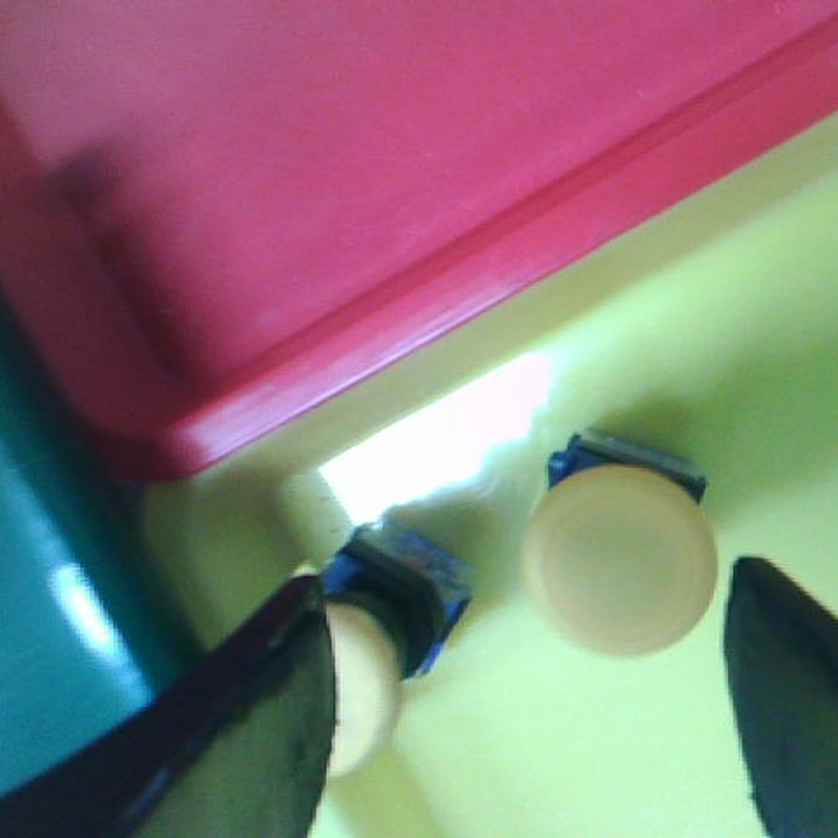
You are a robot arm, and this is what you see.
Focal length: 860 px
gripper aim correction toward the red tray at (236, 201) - left: 9 centimeters, then up: 4 centimeters
